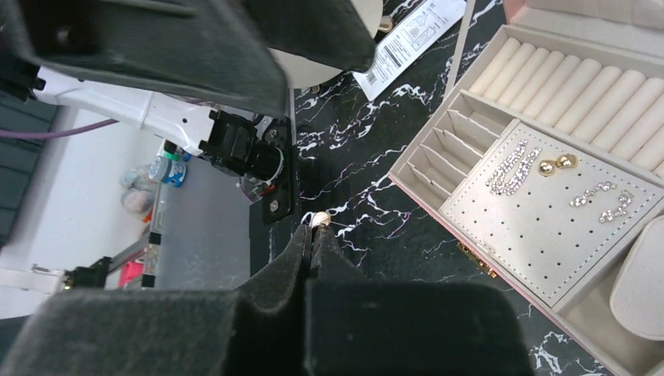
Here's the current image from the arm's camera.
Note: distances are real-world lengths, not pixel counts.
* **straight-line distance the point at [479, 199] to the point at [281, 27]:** 19.5 cm
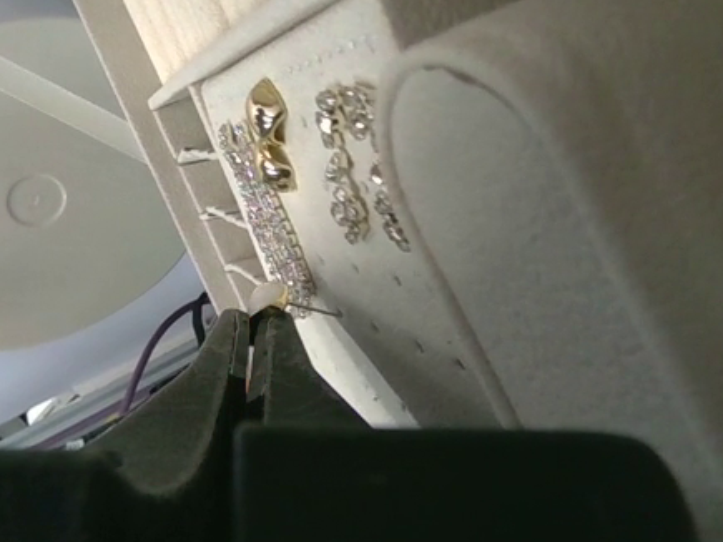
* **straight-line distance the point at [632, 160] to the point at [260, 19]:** 7.6 cm
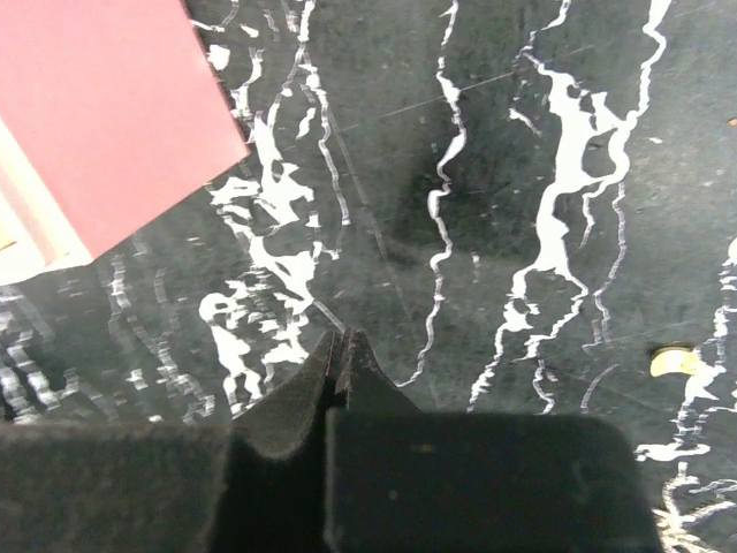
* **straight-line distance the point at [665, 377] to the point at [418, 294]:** 9.2 cm
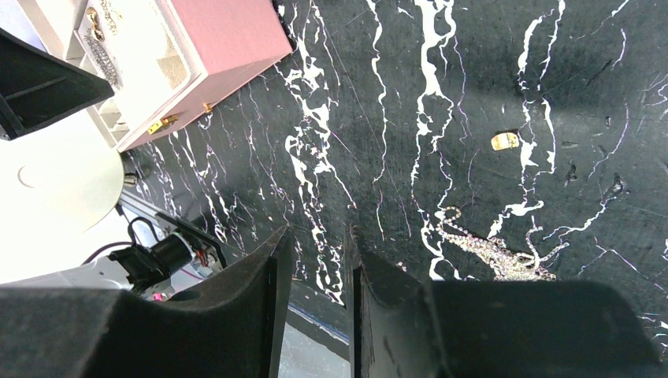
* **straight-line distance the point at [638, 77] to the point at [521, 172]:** 7.0 cm
